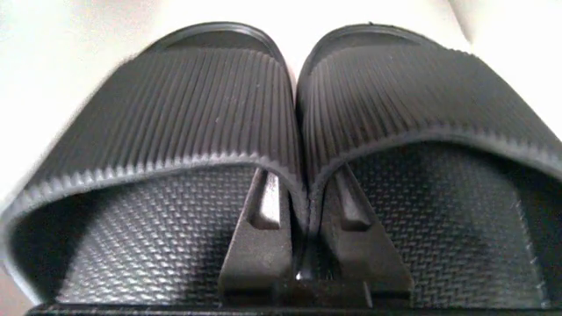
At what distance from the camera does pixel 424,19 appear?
0.247 m
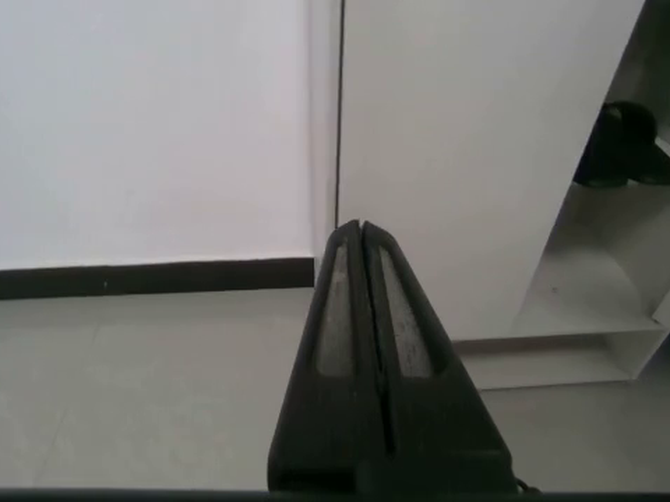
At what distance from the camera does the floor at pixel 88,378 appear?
0.791 m
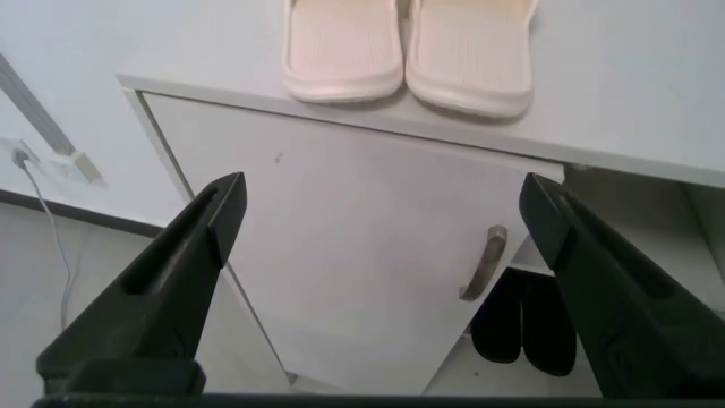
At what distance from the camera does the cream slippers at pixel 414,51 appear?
0.263 m
